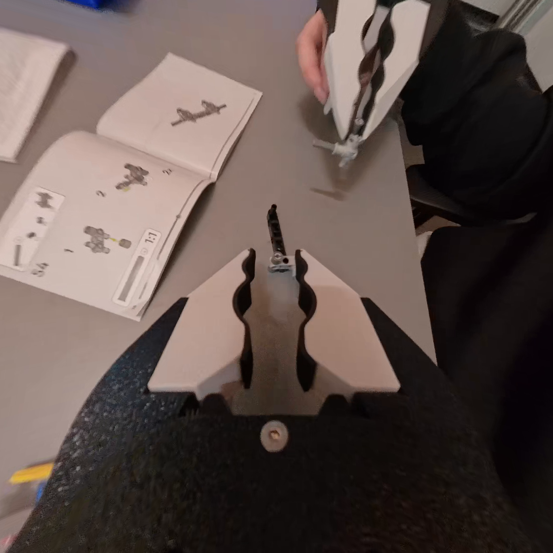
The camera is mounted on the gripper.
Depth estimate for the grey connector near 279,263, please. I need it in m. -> It's 0.173 m away.
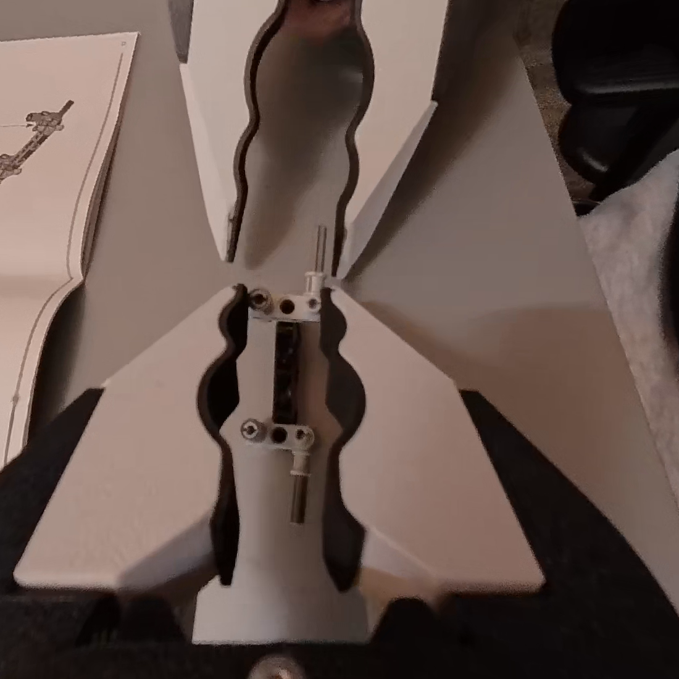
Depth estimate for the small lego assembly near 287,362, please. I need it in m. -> It's 0.167 m away.
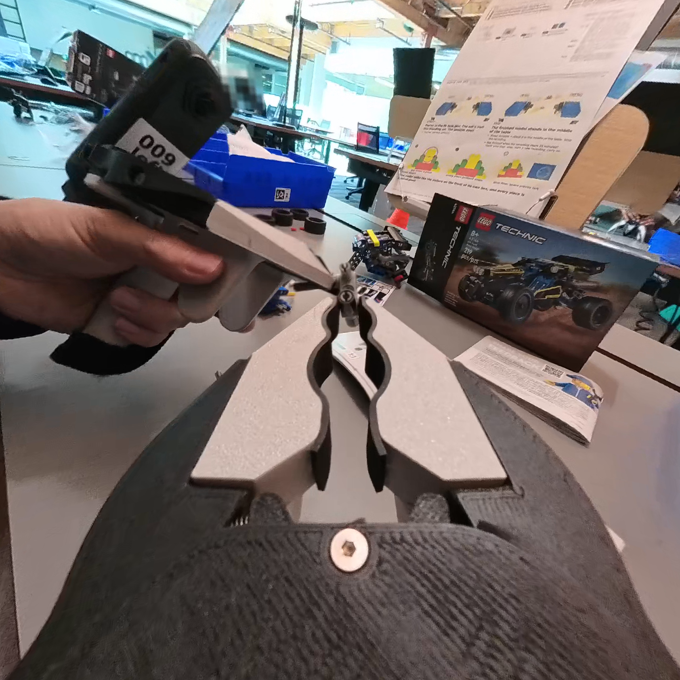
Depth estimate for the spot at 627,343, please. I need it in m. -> It's 0.483 m away.
